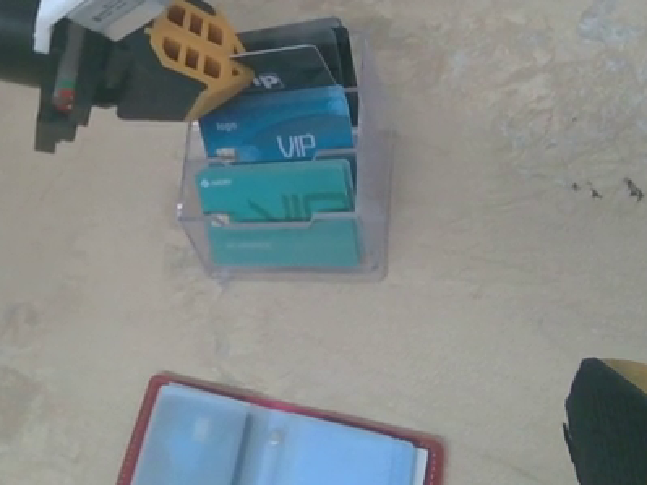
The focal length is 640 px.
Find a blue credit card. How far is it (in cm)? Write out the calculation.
Pixel: (302, 122)
Endpoints: (273, 93), (279, 159)
Span in the image = √((279 − 273)² + (159 − 93)²) = 66 px
True span ≈ 3.6 cm
Distance = focal length × true span / span in the image = 640 × 3.6 / 66 = 34.9 cm
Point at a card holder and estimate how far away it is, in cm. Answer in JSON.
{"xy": [323, 244], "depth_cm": 33.3}
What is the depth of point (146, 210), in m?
0.424
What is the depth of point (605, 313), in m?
0.282
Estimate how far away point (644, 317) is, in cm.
27.5
